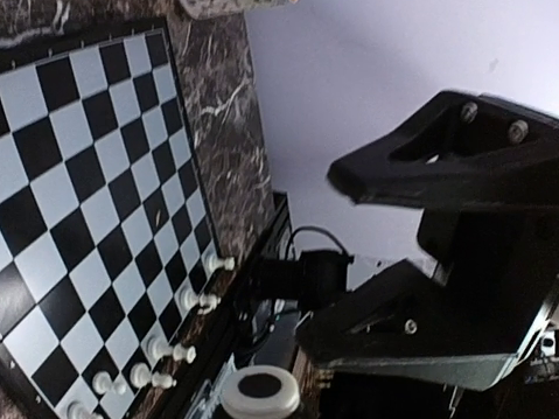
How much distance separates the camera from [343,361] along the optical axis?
0.364ft

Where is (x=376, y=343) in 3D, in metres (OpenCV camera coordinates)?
(0.030, 0.041, 0.115)

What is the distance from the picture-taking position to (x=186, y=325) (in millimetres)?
371

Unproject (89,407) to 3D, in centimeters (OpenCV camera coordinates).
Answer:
(-13.1, 14.0, 23.5)

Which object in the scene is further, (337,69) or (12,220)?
(337,69)

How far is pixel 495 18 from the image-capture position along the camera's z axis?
539 millimetres

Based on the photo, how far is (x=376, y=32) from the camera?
59.8cm

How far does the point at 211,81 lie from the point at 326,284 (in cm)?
29.6

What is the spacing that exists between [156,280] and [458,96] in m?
0.277

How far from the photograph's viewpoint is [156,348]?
308 millimetres

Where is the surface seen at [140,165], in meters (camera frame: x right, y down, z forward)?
(-0.110, -0.035, 0.304)

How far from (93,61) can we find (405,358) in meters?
0.261

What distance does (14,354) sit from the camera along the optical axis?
7.13 inches

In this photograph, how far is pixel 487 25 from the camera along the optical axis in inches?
21.58

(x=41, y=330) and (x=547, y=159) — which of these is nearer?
(x=547, y=159)

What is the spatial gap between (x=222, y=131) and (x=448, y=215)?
0.385 metres

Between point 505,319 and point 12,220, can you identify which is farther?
point 12,220

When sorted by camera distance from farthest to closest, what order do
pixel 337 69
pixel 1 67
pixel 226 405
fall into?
pixel 337 69 → pixel 1 67 → pixel 226 405

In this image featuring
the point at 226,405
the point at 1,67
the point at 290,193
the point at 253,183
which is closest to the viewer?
the point at 226,405

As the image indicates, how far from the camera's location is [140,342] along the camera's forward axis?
29.8cm

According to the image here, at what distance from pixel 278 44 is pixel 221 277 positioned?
400mm

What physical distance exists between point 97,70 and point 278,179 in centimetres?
53.3

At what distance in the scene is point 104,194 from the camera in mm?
263
